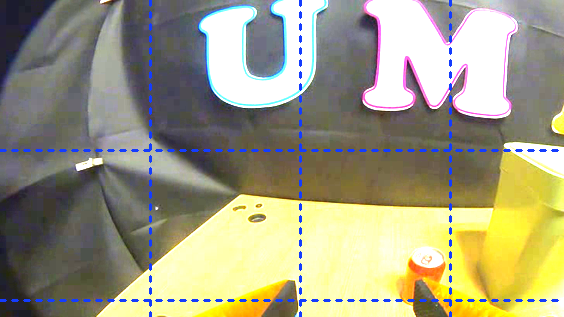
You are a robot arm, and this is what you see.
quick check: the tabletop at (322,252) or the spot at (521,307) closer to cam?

The spot at (521,307).

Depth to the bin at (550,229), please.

Approx. 0.142 meters.

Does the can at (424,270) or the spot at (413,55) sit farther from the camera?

The spot at (413,55).

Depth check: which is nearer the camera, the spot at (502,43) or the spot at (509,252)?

The spot at (509,252).

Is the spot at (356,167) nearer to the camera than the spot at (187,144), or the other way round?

The spot at (356,167).

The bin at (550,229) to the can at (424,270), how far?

Approx. 0.189 meters.

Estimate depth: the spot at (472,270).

Approx. 0.336 meters.

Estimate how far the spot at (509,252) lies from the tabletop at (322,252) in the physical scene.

Approx. 0.374 meters.

